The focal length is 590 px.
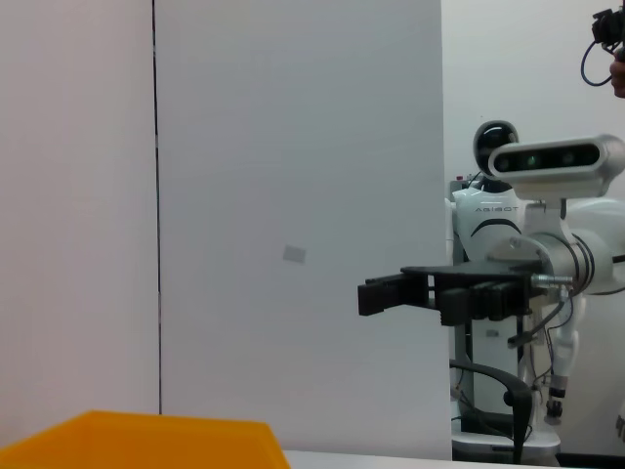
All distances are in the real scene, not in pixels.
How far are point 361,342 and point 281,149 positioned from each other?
278 mm

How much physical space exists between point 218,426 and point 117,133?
0.40 meters

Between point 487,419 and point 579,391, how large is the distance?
449mm

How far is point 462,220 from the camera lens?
7.365ft

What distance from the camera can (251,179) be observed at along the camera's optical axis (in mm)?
802

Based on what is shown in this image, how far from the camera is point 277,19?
0.79 meters

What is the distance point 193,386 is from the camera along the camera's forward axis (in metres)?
0.83

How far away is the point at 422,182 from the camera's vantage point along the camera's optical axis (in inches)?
30.18

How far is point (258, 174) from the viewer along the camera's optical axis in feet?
2.62

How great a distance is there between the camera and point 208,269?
32.18 inches

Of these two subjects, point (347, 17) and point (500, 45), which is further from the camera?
point (500, 45)

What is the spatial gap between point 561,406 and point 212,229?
185.8cm

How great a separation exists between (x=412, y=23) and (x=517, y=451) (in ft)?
3.49

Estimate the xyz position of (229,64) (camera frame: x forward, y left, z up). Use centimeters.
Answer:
(80.0, 10.2, 23.1)

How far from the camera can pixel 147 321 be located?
31.74 inches

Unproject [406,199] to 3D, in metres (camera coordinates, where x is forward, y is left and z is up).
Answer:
(0.770, -0.130, 0.048)

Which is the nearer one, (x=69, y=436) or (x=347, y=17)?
(x=69, y=436)

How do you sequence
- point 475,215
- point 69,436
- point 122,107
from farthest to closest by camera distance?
point 475,215 > point 122,107 > point 69,436

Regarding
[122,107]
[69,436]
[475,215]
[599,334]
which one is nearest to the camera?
[69,436]

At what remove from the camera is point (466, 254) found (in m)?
2.32

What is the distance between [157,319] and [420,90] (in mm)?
468

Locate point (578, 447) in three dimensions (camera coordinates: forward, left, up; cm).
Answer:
(255.2, -115.7, -89.3)

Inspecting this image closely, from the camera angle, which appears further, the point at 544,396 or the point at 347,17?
the point at 544,396
